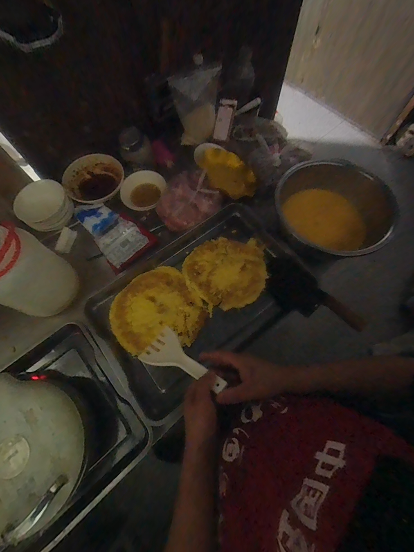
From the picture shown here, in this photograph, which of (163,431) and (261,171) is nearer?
(163,431)

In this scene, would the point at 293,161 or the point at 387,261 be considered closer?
the point at 387,261

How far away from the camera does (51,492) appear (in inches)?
18.04

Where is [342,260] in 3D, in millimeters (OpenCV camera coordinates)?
(346, -40, 627)

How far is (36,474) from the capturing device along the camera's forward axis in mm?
478

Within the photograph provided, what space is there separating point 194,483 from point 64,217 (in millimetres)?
755

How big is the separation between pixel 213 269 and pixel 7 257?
0.48m

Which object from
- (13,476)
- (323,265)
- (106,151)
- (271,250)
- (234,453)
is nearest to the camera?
(234,453)

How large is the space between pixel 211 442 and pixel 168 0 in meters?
0.99

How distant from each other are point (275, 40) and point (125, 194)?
0.69m

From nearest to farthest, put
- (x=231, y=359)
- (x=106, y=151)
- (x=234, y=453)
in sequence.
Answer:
(x=234, y=453), (x=231, y=359), (x=106, y=151)

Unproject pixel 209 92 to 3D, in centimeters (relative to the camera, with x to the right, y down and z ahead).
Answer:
(0.9, -59.2, 79.4)

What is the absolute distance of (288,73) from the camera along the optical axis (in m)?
2.14

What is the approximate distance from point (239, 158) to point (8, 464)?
980 mm

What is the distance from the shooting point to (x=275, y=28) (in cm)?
75.8

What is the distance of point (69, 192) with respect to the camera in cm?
81.4

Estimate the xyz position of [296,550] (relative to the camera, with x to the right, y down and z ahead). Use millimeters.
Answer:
(73, 224, 200)

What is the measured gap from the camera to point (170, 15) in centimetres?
64.7

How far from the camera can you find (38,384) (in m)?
0.54

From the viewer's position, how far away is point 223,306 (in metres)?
0.69

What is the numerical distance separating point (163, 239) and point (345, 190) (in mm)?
598

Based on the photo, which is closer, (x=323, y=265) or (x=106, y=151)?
(x=323, y=265)

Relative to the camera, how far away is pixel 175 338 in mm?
517
